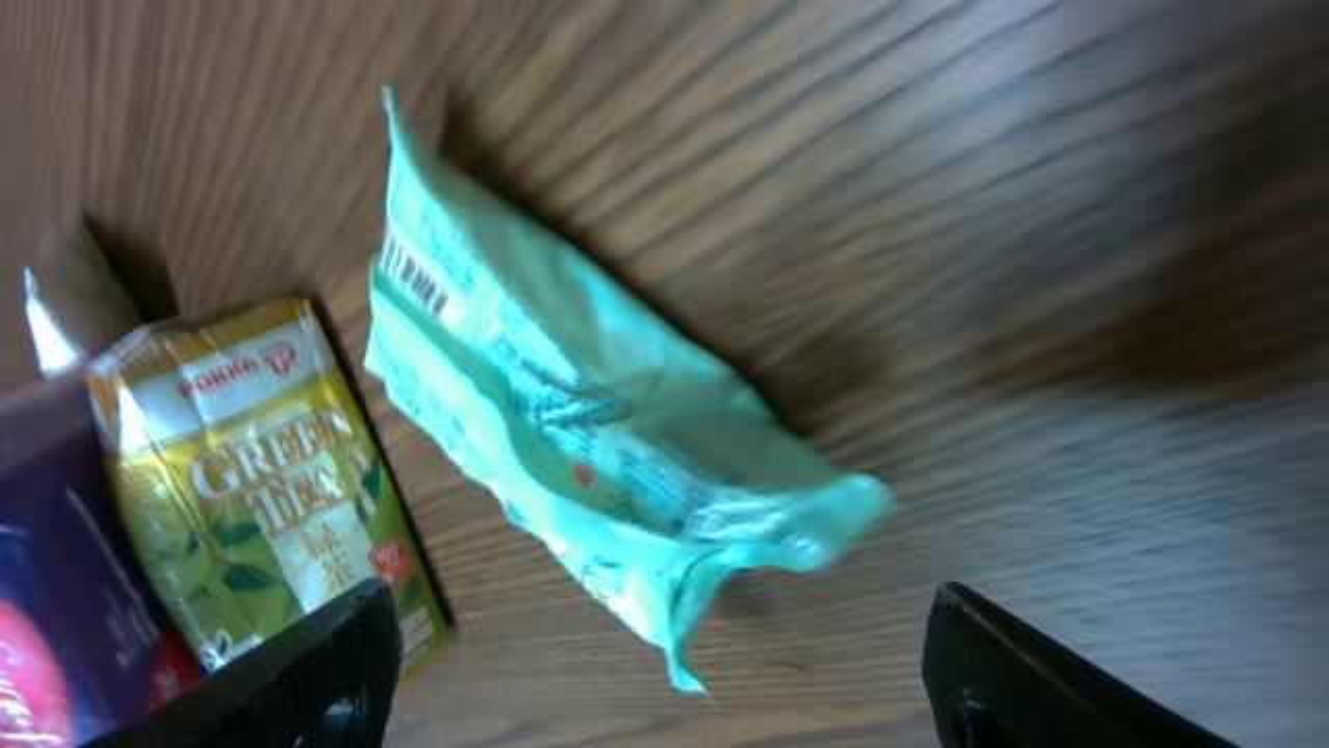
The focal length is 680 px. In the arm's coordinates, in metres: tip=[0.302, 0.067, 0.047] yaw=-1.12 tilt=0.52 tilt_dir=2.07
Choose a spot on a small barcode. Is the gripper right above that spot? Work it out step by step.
Small barcode: pixel (399, 262)
Spot straight below the gripper: (729, 523)
Offset right in the picture ~ -0.080 m
Offset up in the picture ~ 0.032 m
Picture right, in the arm's axes = (cos(yaw), sin(yaw)) = (cos(-1.12), sin(-1.12)) = (0.436, -0.900)
Picture up, in the arm's axes = (-sin(yaw), cos(yaw)) = (0.900, 0.436)
Move = offset right * picture right + offset up * picture up = -0.080 * (0.436, -0.900) + 0.032 * (0.900, 0.436) = (-0.006, 0.086) m
Goal = tip + move = (0.302, 0.067) + (-0.006, 0.086) = (0.296, 0.153) m
Distance to move = sqrt((-0.006)**2 + 0.086**2) = 0.086 m
Lined up (within 0.02 m)? 0.086 >= 0.02, so no
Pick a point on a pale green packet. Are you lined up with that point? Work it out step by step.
Pale green packet: pixel (630, 449)
Spot straight below the gripper: (729, 523)
Offset right in the picture ~ -0.020 m
Offset up in the picture ~ 0.007 m
Picture right, in the arm's axes = (cos(yaw), sin(yaw)) = (cos(-1.12), sin(-1.12)) = (0.436, -0.900)
Picture up, in the arm's axes = (-sin(yaw), cos(yaw)) = (0.900, 0.436)
Move = offset right * picture right + offset up * picture up = -0.020 * (0.436, -0.900) + 0.007 * (0.900, 0.436) = (-0.002, 0.021) m
Goal = tip + move = (0.302, 0.067) + (-0.002, 0.021) = (0.300, 0.088) m
Distance to move = sqrt((-0.002)**2 + 0.021**2) = 0.021 m
Lined up (within 0.02 m)? 0.021 >= 0.02, so no
